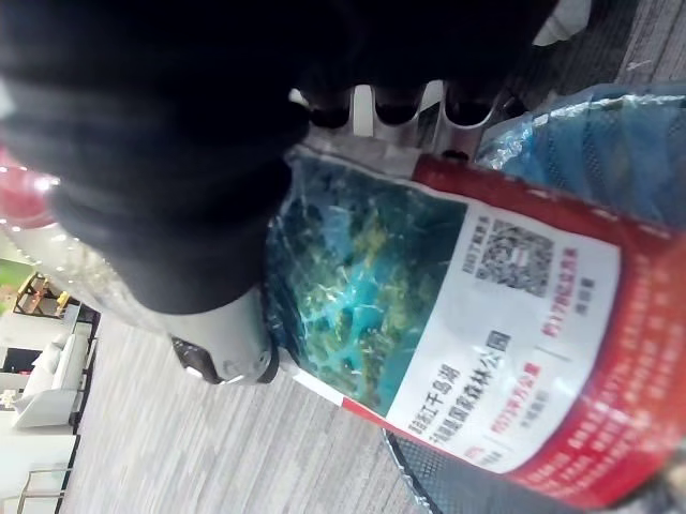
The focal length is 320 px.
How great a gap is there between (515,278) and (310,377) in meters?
0.056

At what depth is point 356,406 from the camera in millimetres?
85

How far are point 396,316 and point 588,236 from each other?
4.6cm

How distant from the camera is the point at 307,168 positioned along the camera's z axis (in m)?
0.081

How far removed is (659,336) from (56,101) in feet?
0.346

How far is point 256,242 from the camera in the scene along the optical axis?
65 millimetres

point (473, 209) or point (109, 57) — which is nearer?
point (109, 57)

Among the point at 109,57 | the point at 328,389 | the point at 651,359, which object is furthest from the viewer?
the point at 328,389

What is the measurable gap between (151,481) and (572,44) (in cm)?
154.5

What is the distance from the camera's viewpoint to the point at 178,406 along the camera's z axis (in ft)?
3.700

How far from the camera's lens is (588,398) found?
64 millimetres

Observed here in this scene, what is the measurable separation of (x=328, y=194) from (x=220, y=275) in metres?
0.032

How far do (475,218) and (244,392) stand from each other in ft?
3.052

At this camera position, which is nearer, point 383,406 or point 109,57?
point 109,57

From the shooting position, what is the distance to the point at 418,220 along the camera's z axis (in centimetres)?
7.4

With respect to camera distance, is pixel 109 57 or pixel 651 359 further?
pixel 651 359

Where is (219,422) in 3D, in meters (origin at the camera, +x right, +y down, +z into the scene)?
(-0.331, 0.445, 0.925)

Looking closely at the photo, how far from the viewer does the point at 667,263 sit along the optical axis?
65mm

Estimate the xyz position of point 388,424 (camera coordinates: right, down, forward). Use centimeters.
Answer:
(1.4, 4.1, 8.3)

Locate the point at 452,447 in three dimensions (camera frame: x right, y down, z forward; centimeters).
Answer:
(2.9, 4.4, 7.8)

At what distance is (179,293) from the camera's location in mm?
64

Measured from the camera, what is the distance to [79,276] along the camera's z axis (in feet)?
0.335

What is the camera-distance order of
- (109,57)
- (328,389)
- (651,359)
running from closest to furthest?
(109,57) < (651,359) < (328,389)
